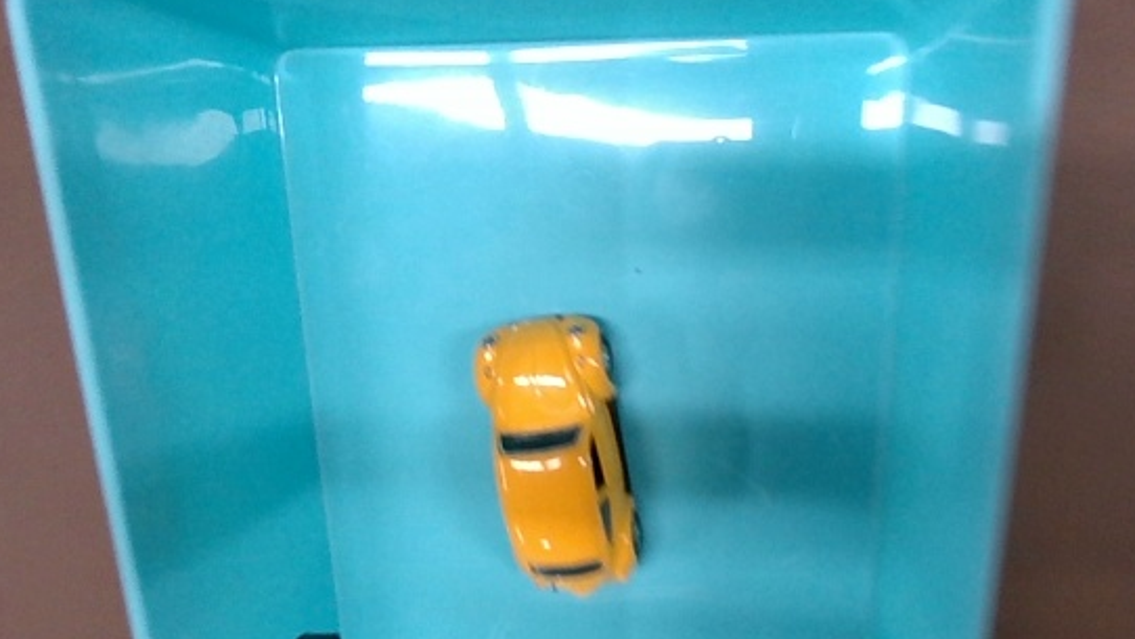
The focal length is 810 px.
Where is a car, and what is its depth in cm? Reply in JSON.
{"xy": [560, 482], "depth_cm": 27.4}
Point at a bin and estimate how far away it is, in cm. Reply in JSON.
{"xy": [84, 290], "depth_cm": 21.5}
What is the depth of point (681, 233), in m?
0.283
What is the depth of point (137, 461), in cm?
23.3
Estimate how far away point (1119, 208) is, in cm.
26.6
